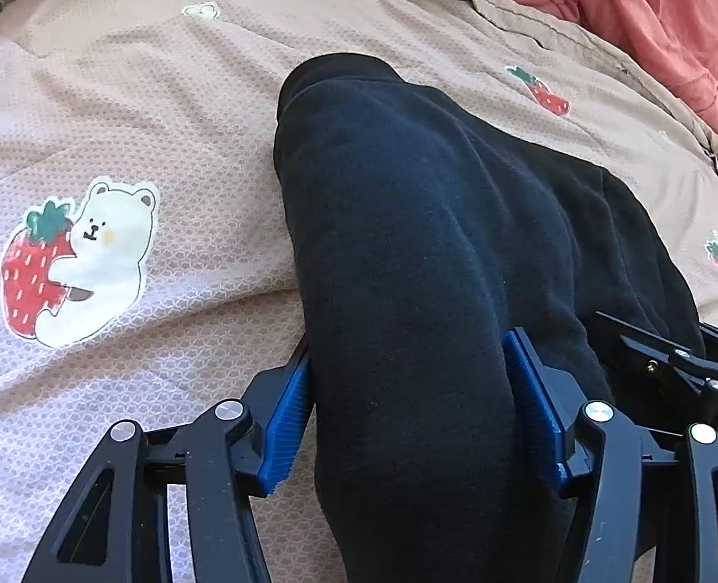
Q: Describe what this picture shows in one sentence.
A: Gripper jaws with blue pads are around a dark garment lying on a light bedsheet-like fabric printed with bears and strawberries.
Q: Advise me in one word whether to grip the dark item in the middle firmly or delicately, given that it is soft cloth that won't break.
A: Firmly
Q: Estimate how far from the lens the dark folded garment at (423, 235) is. Report lengths in m. Tell me briefly.
A: Depth: 0.102 m.
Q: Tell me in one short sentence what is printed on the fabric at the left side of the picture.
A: It is a white bear hugging a strawberry.
Q: Is the surface at (560, 221) further away from the camera than the surface at (509, 495)?
A: yes
